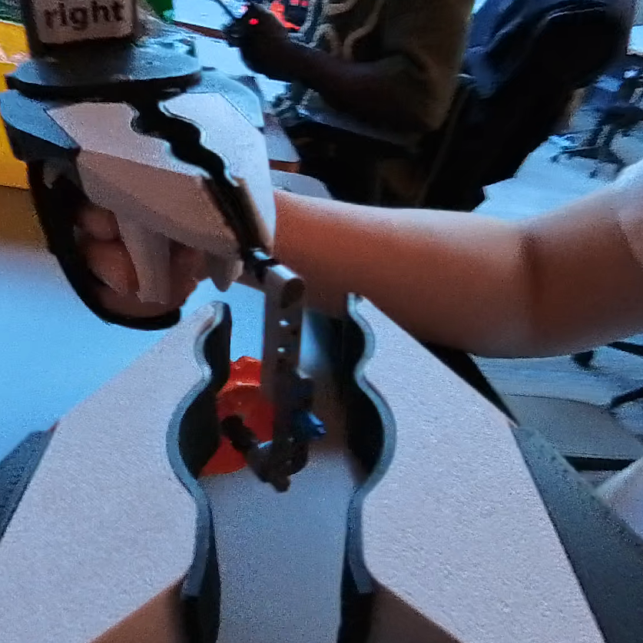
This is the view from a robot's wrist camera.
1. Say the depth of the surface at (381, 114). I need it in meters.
1.062 m.
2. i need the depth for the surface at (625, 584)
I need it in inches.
2.8 in.
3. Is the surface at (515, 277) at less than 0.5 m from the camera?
Yep.
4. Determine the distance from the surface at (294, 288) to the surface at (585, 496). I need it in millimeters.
81 mm.
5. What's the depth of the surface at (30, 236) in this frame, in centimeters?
46.3 cm.
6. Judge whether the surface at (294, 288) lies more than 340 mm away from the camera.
Nope.
